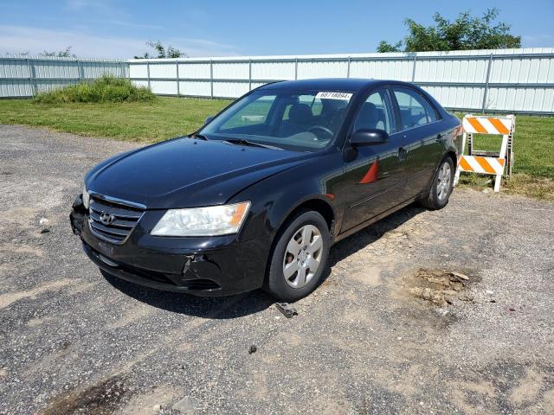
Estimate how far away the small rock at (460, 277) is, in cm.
401.2
